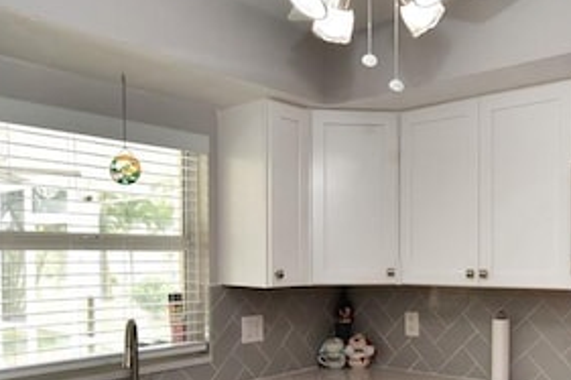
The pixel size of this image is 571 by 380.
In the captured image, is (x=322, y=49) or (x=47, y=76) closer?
(x=47, y=76)

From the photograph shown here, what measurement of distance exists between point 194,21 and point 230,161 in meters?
0.68

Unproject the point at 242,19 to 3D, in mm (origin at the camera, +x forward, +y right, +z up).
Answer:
(2283, -146, 617)

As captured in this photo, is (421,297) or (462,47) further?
(421,297)

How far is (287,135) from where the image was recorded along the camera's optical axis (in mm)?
2545

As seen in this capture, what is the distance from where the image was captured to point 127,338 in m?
2.14

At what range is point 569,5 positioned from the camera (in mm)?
1888

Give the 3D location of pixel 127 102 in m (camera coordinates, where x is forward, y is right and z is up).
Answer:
(2.38, -0.60, 0.32)

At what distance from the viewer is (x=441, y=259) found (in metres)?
2.40

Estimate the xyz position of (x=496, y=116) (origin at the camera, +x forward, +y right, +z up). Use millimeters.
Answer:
(2292, 853, 284)

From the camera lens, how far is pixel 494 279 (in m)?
2.21

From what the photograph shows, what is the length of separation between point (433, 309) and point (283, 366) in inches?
31.6

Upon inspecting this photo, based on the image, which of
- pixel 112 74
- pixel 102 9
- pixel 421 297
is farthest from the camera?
pixel 421 297

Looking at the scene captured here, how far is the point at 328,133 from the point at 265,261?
0.65m

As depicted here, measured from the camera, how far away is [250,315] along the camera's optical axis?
269cm

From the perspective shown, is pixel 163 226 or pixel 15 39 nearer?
pixel 15 39

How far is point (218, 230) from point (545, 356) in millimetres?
1547

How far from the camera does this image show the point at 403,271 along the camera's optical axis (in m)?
2.53

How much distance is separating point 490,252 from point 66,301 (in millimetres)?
1641

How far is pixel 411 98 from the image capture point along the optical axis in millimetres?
2458

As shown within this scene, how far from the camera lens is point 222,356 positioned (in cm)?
254

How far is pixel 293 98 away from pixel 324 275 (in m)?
0.77

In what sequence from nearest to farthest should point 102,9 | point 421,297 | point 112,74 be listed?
point 102,9
point 112,74
point 421,297
